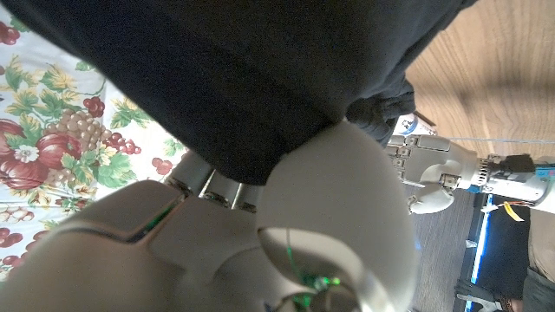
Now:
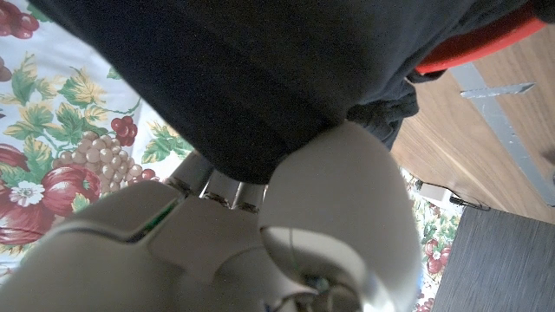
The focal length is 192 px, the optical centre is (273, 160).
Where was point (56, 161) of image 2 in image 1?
[45, 130]
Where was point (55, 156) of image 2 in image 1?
[43, 127]
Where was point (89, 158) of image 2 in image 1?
[70, 127]
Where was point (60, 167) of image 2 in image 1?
[48, 135]
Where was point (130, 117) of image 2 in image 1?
[97, 97]
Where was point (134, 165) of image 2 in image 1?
[105, 130]
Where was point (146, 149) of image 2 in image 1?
[113, 119]
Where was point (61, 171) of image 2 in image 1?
[49, 137]
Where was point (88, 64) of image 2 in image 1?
[60, 61]
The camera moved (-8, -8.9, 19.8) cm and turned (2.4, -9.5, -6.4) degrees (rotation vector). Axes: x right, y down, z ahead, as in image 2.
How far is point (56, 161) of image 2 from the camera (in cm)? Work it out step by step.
Same point in image 1: (45, 130)
Lens distortion: small
Without the rotation = (45, 130) rotated by (-2.4, 9.5, 6.4) degrees = (114, 123)
Shift in x = 114 − 56 = 58 px
Pixels from centre = 114 − 273 = -159 px
Depth = (focal length × move right − pixels from centre × move ahead) / shift = (192 × (-8) − (-159) × 19.8) / 58 = (-1536 − (-3148.2)) / 58 = 1612.2 / 58 = 27.8 cm
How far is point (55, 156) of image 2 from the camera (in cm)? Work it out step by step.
Same point in image 1: (43, 127)
Lens distortion: small
Without the rotation = (43, 127) rotated by (-2.4, 9.5, 6.4) degrees = (113, 120)
Shift in x = 113 − 55 = 58 px
Pixels from centre = 113 − 273 = -160 px
Depth = (focal length × move right − pixels from centre × move ahead) / shift = (192 × (-8) − (-160) × 19.8) / 58 = (-1536 − (-3168)) / 58 = 1632 / 58 = 28.1 cm
